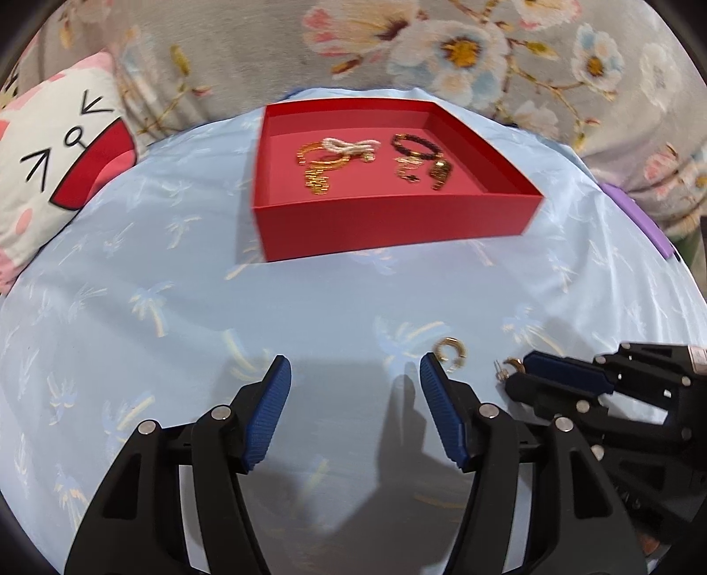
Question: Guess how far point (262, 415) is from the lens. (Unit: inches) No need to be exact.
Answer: Around 3 in.

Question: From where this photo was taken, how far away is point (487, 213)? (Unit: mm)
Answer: About 194 mm from the camera.

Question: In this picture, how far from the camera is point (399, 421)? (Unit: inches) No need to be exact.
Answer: 5 in.

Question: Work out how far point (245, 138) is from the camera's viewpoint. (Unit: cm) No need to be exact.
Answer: I'd say 33 cm.

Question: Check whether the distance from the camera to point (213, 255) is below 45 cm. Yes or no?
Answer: Yes

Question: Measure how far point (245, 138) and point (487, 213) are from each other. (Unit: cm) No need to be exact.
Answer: I get 34 cm.

